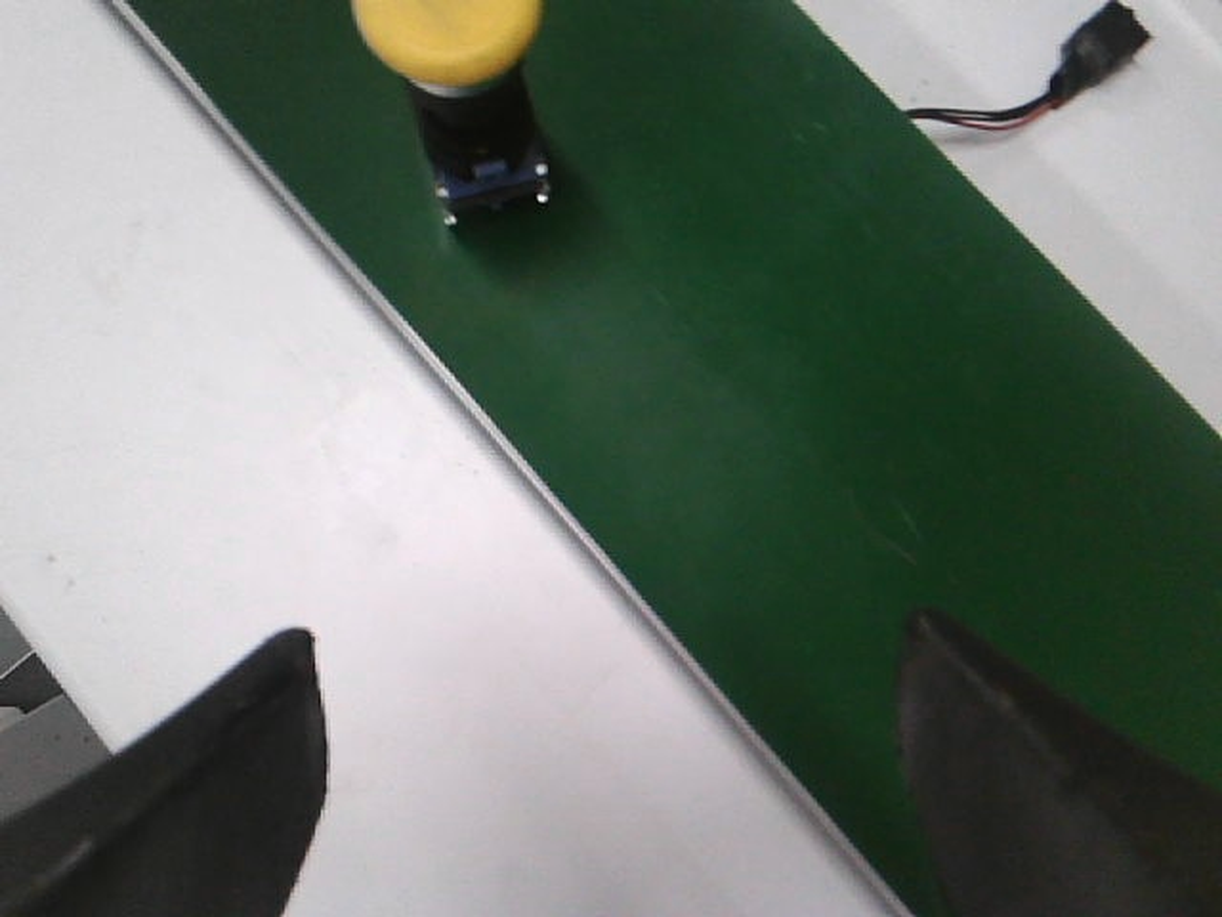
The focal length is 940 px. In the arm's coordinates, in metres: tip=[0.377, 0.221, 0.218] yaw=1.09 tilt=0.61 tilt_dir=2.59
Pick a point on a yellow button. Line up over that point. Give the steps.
Yellow button: at (443, 42)
Spot straight below the gripper: (598, 683)
Gap right in the image ≈ -0.031 m
Gap up in the image ≈ 0.122 m
Image right, in the arm's axes = (cos(yaw), sin(yaw)) = (cos(1.09), sin(1.09)) = (0.462, 0.887)
Image up, in the arm's axes = (-sin(yaw), cos(yaw)) = (-0.887, 0.462)
Move = gap right · image right + gap up · image up = -0.031 · (0.462, 0.887) + 0.122 · (-0.887, 0.462) = (-0.123, 0.029) m
Target = tip + move = (0.377, 0.221) + (-0.123, 0.029) = (0.254, 0.250) m
Length of the move = √((-0.123)² + 0.029²) = 0.126 m
Already lined up (within 0.02 m)? 0.126 ≥ 0.02, so no
